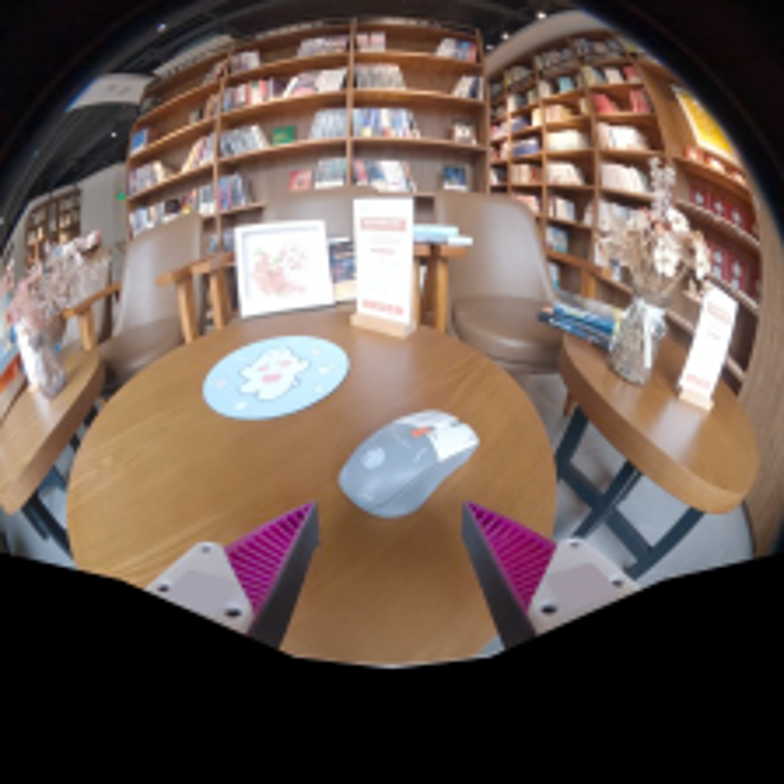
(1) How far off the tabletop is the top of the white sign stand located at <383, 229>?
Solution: It reaches 20.2 centimetres.
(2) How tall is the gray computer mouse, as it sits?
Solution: I'd say 3.6 centimetres.
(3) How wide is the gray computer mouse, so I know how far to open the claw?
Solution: That'd be about 6.4 centimetres.
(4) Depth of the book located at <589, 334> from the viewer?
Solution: Close to 49.4 centimetres.
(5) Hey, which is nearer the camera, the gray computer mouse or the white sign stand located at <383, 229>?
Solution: I'd say the gray computer mouse.
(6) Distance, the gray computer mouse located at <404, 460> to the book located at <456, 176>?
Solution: Roughly 208.9 centimetres.
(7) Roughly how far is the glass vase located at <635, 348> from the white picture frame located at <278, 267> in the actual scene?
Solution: Around 91.1 centimetres.
